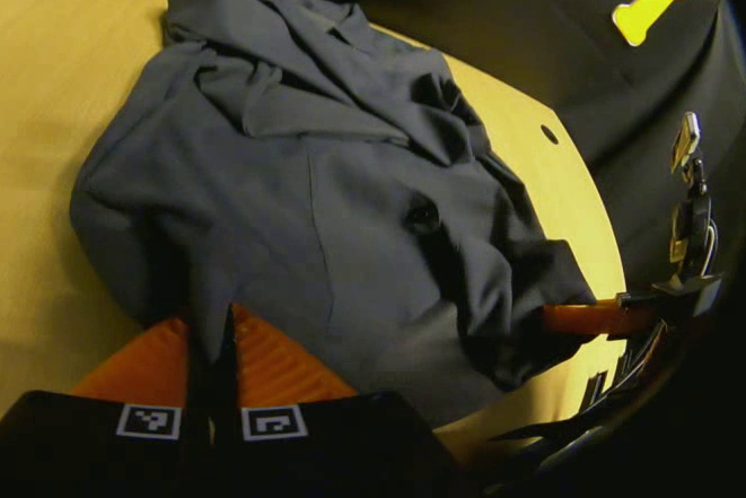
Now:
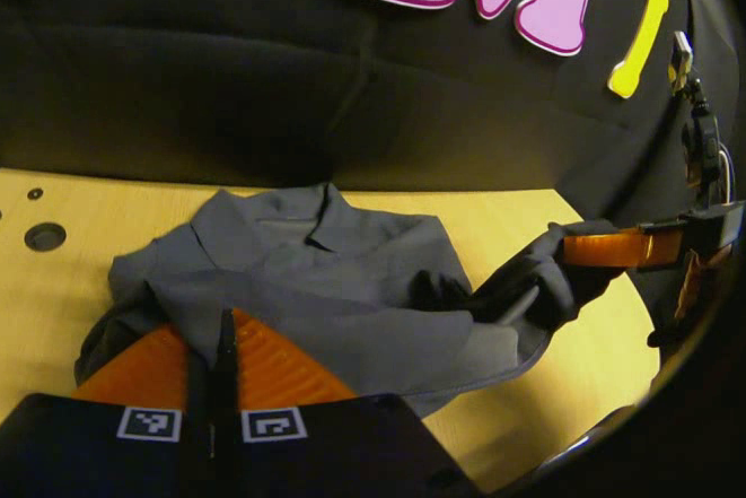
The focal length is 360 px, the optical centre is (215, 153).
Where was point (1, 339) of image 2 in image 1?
[53, 46]
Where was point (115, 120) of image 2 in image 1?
out of view
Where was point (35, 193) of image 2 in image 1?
out of view
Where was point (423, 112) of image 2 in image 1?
out of view
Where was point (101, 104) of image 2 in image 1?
out of view
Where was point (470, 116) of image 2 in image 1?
out of view
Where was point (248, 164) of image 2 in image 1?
out of view
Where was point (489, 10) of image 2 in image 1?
out of view
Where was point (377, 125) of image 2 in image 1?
out of view
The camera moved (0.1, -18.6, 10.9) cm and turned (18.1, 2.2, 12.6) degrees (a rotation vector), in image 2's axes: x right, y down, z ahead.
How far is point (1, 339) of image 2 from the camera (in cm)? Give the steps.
Match in image 1: (53, 46)
Lens distortion: too large to triangulate
Depth ≈ 26.9 cm
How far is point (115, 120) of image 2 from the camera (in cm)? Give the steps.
Match in image 1: out of view, so can't triangulate
Depth ≈ 39.8 cm
